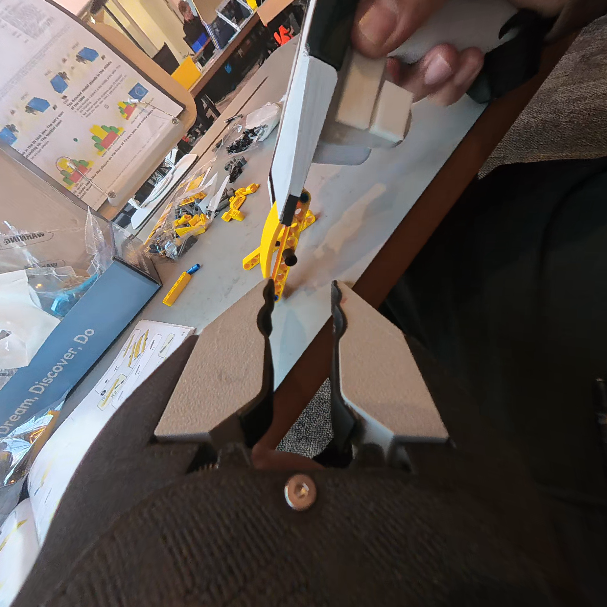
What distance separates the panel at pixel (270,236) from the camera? around 14.9 cm
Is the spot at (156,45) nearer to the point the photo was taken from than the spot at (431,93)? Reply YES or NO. NO
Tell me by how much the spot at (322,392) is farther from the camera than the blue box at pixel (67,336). around 60.1 cm
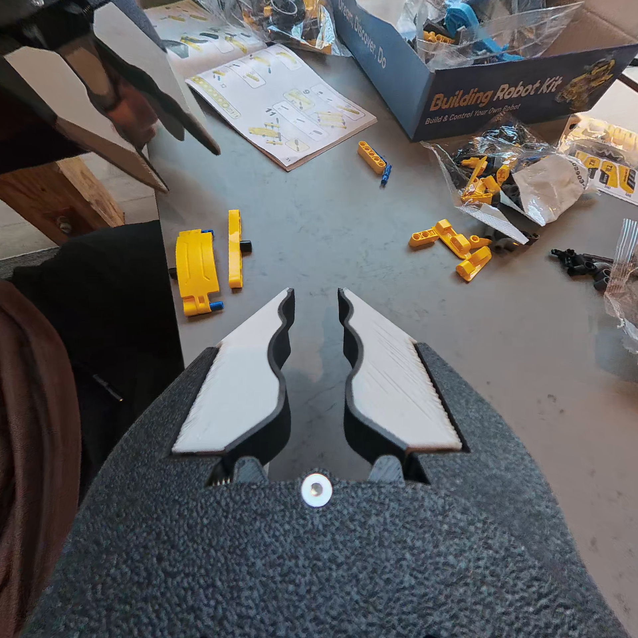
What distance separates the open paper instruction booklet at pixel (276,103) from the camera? around 28.2 cm
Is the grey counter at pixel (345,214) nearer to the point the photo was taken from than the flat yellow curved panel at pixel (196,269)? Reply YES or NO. NO
